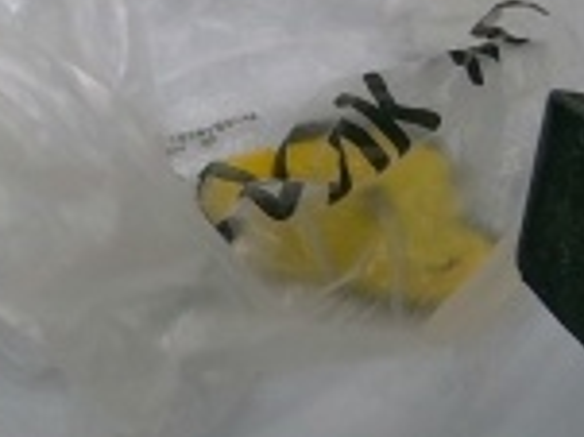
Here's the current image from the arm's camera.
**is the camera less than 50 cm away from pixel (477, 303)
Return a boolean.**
true

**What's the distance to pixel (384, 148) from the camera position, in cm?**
25.8

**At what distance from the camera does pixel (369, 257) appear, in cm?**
25.9

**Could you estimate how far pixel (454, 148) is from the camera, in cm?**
26.4

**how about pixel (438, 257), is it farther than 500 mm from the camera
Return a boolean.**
false

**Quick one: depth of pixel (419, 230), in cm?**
26.1

